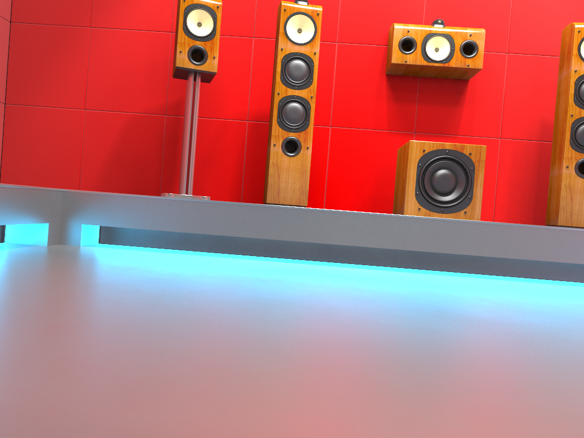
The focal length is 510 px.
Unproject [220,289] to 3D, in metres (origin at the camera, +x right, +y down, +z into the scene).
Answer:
(-0.20, 0.20, 1.42)

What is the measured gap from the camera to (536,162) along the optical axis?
2967mm

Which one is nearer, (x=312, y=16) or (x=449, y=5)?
(x=312, y=16)

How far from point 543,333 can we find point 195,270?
3.62 feet

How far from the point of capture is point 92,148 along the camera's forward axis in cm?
308

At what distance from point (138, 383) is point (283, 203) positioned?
1864 mm

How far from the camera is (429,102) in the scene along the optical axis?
2990 millimetres

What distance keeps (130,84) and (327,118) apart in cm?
121

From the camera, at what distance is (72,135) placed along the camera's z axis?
10.1 feet

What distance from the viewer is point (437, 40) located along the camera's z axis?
2.77m

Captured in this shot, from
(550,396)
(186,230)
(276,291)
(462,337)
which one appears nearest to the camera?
(550,396)

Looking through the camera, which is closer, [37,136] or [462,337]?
[462,337]

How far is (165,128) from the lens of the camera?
3.06 meters

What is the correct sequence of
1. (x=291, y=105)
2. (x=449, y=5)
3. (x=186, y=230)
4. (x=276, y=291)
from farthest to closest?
(x=449, y=5) > (x=291, y=105) > (x=186, y=230) > (x=276, y=291)

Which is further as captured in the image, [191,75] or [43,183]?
[43,183]

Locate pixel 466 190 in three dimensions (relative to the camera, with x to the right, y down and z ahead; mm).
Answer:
(823, -133, 2381)

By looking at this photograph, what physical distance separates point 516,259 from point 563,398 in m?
1.82

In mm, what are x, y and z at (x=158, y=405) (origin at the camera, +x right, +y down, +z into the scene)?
(-155, 216, 586)

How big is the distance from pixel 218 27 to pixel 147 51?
2.43ft

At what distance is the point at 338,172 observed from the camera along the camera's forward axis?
119 inches

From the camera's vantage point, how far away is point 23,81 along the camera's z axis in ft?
10.2

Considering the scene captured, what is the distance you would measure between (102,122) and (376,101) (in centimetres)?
166

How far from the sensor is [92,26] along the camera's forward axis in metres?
3.07
